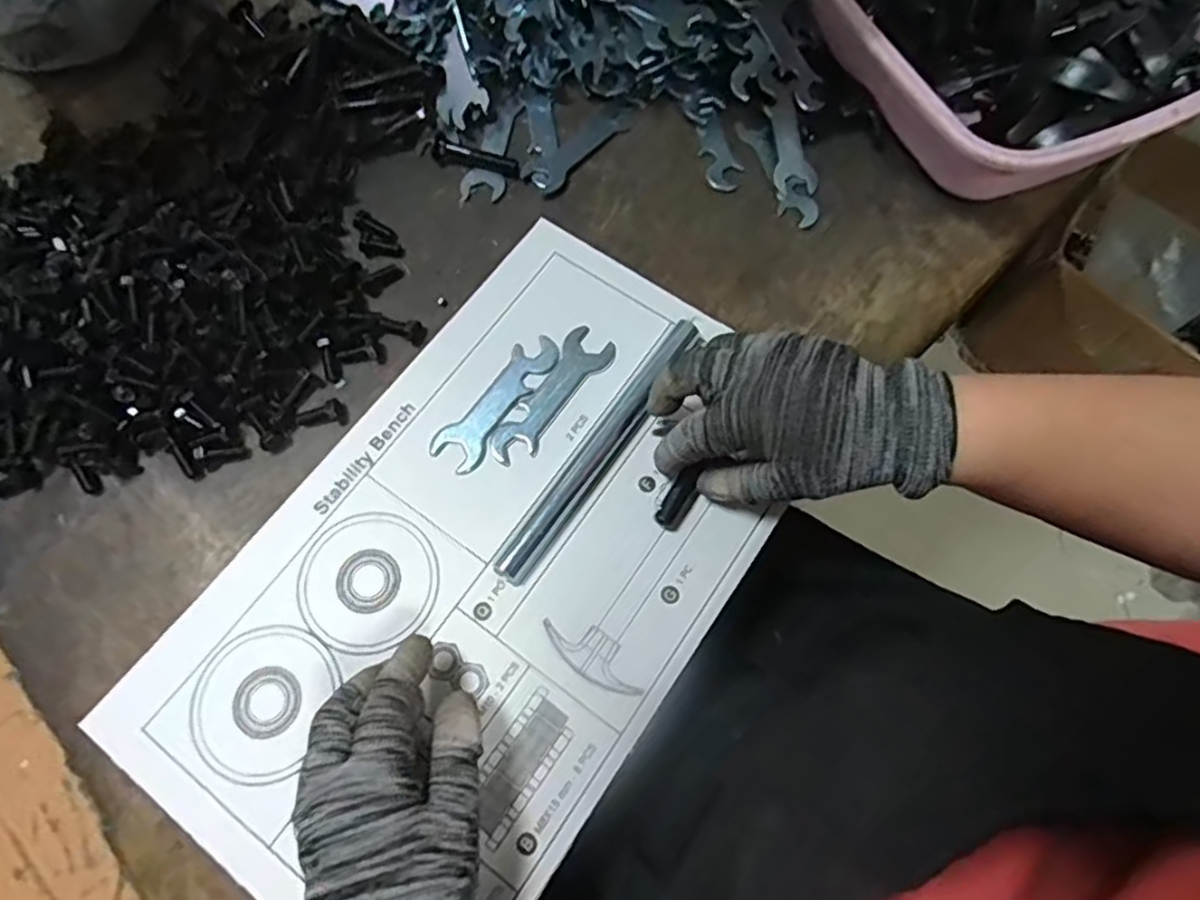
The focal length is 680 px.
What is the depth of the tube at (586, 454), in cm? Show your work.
Edges: (693, 323), (501, 577)
Actual span across the view: about 17.4 cm
Span in pixels = sqrt((693 - 501)^2 + (577 - 323)^2) = 318 px
Distance from the camera = focal length * actual span / span in pixels = 680 * 17.4 / 318 = 37.2 cm
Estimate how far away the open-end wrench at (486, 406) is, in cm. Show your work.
Edges: (554, 342), (456, 473)
Actual span across the view: about 9.3 cm
Span in pixels = sqrt((554 - 456)^2 + (473 - 342)^2) = 164 px
Distance from the camera = focal length * actual span / span in pixels = 680 * 9.3 / 164 = 38.6 cm
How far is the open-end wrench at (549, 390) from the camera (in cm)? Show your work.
Edges: (589, 328), (493, 453)
Actual span across the view: about 9.0 cm
Span in pixels = sqrt((589 - 493)^2 + (453 - 328)^2) = 158 px
Distance from the camera = focal length * actual span / span in pixels = 680 * 9.0 / 158 = 38.7 cm
